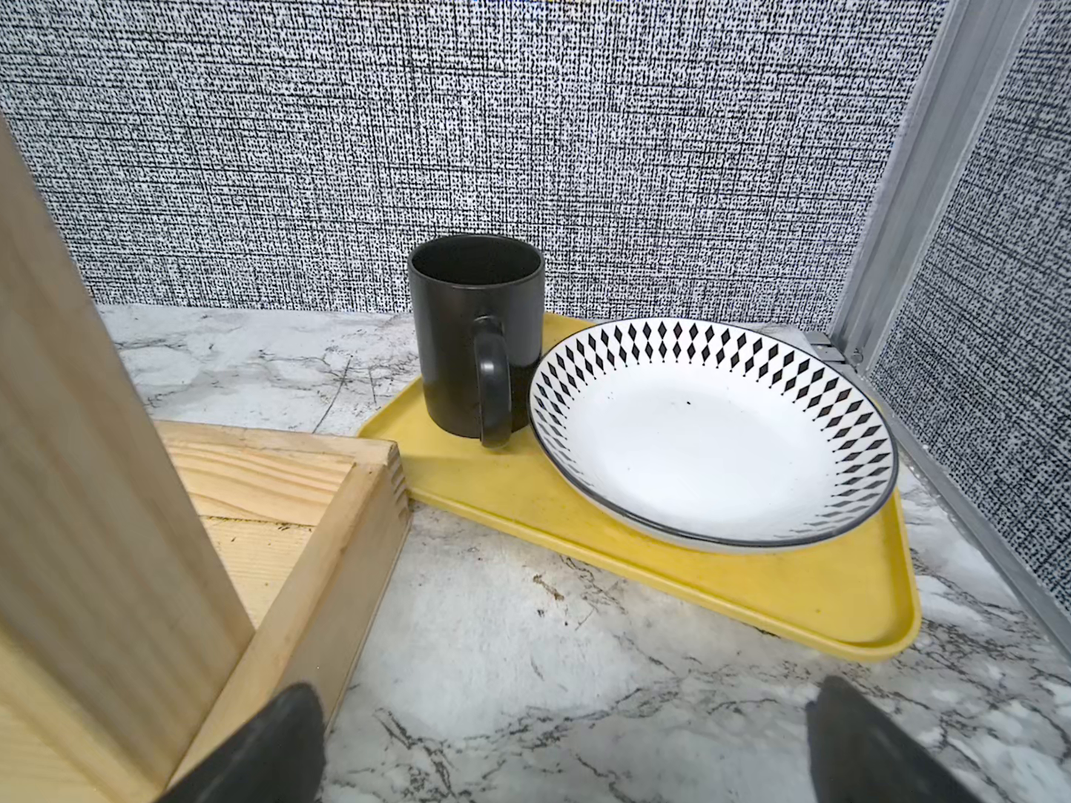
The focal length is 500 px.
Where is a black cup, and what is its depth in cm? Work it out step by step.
Pixel: (455, 267)
Endpoints: (476, 234), (476, 437)
Size in the image = 437 - 234 = 203 px
Actual size ≈ 12.0 cm
Distance from the camera = focal length × actual size / size in the image = 500 × 12.0 / 203 = 29.6 cm
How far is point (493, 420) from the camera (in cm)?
24.6
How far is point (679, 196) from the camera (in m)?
0.40
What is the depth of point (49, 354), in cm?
9.5
